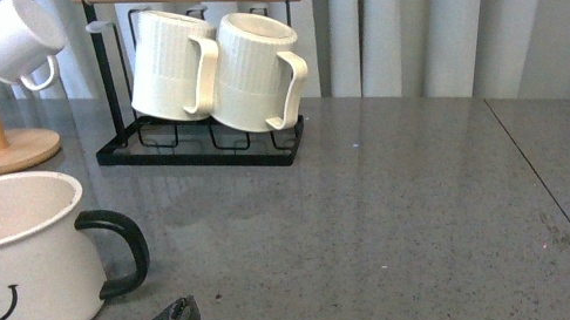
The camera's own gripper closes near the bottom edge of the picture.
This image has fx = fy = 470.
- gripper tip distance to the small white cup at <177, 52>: 42.6 centimetres
